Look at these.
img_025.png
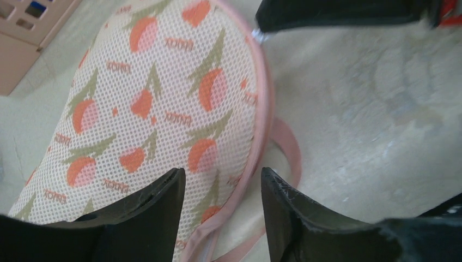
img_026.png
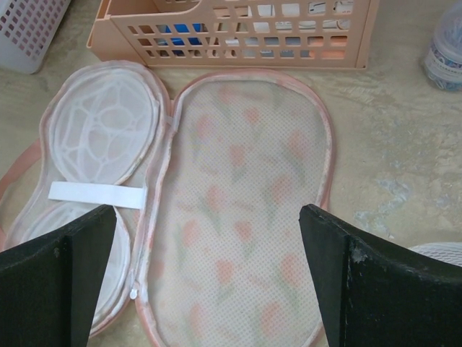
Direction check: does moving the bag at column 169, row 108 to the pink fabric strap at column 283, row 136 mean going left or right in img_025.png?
right
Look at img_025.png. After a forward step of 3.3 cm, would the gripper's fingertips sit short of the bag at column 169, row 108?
yes
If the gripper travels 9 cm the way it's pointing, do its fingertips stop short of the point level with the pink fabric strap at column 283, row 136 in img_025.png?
no
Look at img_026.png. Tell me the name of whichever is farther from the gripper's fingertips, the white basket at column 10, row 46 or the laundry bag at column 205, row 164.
the white basket
